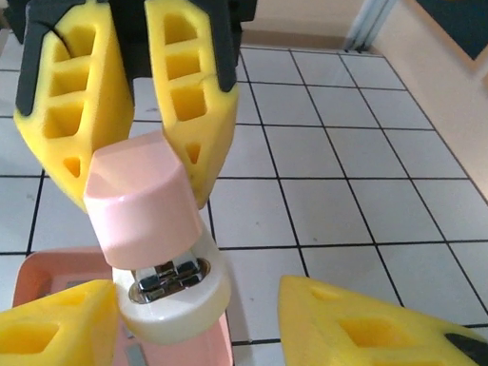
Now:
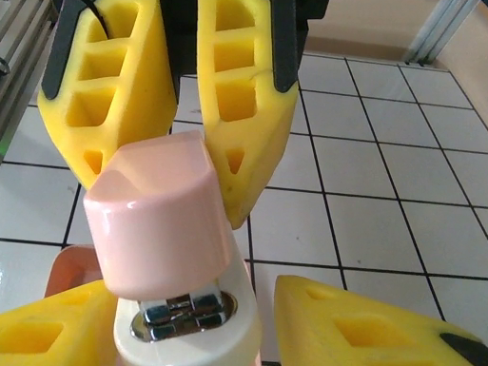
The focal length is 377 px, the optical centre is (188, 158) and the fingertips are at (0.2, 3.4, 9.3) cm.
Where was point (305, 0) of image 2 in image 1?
[238, 5]
